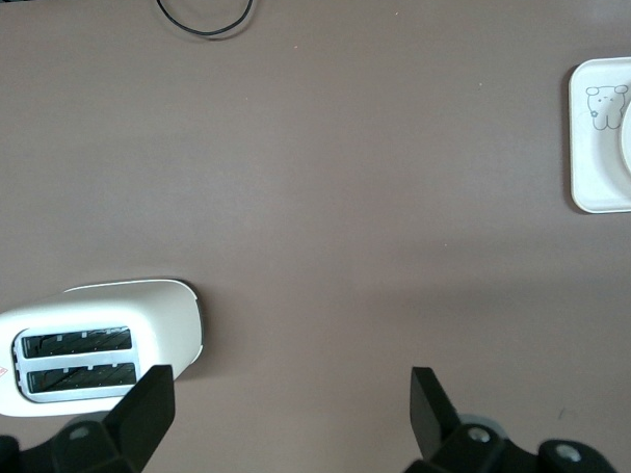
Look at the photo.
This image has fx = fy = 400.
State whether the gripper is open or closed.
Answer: Open.
Could you estimate how far the spot at pixel (534, 386) is from the camera in centimeters? Just the number.
Answer: 60.7
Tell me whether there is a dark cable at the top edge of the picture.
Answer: Yes, there is.
Order the tray at (594, 152) and the toaster at (95, 343) by distance to the camera: which is closest?
Answer: toaster
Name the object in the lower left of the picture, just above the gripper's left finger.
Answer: A white toaster.
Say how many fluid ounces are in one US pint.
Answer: 16 fluid ounces.
